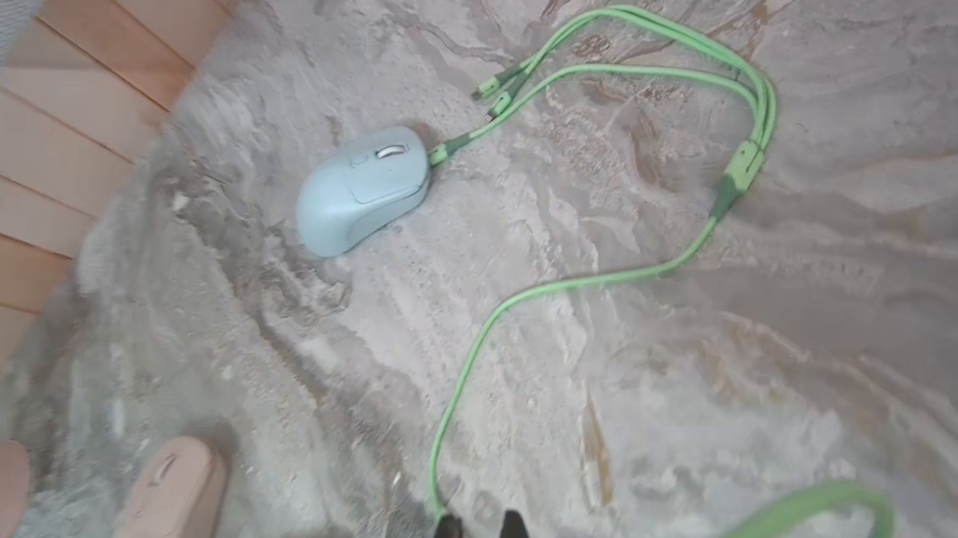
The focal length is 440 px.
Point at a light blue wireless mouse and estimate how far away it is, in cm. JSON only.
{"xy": [370, 182], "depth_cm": 28.2}
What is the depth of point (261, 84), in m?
0.410
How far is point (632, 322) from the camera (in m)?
0.231
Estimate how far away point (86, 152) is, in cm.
44.6
